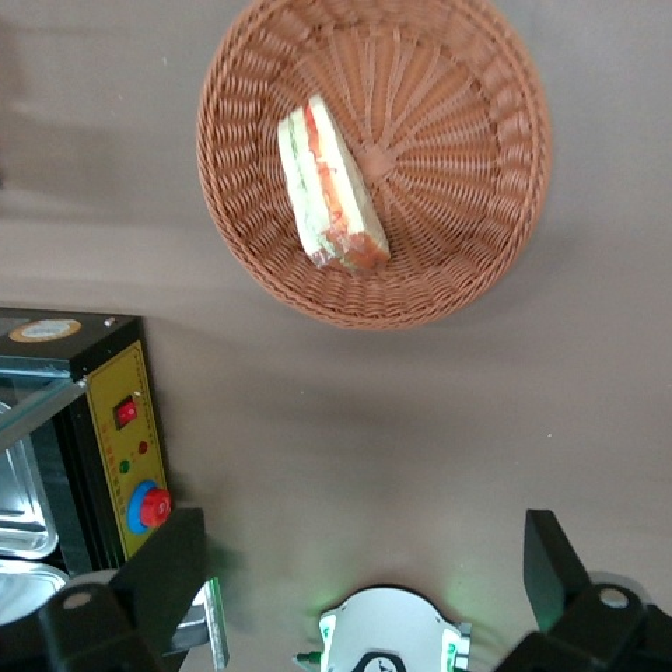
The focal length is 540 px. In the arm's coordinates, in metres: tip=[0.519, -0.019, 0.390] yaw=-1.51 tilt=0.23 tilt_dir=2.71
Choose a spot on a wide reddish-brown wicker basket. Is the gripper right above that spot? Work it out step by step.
Wide reddish-brown wicker basket: pixel (448, 237)
Where the gripper would land: (438, 255)
Error right in the picture ≈ 0.009 m
Error up in the picture ≈ 0.017 m
Picture right, in the arm's axes = (cos(yaw), sin(yaw)) = (cos(-1.51), sin(-1.51)) = (0.061, -0.998)
Picture up, in the arm's axes = (-sin(yaw), cos(yaw)) = (0.998, 0.061)
Move = error right · picture right + error up · picture up = 0.009 · (0.061, -0.998) + 0.017 · (0.998, 0.061) = (0.018, -0.008) m
New position = tip + move = (0.519, -0.019) + (0.018, -0.008) = (0.537, -0.027) m
Length of the move = √(0.018² + (-0.008)²) = 0.01970 m
Lined up (within 0.02 m)? 0.01970 < 0.02, so yes
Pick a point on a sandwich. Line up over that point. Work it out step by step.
Sandwich: pixel (329, 189)
Where the gripper would land: (438, 255)
Error right in the picture ≈ -0.079 m
Error up in the picture ≈ 0.068 m
Picture right, in the arm's axes = (cos(yaw), sin(yaw)) = (cos(-1.51), sin(-1.51)) = (0.061, -0.998)
Picture up, in the arm's axes = (-sin(yaw), cos(yaw)) = (0.998, 0.061)
Move = error right · picture right + error up · picture up = -0.079 · (0.061, -0.998) + 0.068 · (0.998, 0.061) = (0.063, 0.083) m
New position = tip + move = (0.519, -0.019) + (0.063, 0.083) = (0.582, 0.064) m
Length of the move = √(0.063² + 0.083²) = 0.104 m
Already lined up (within 0.02 m)? 0.104 ≥ 0.02, so no
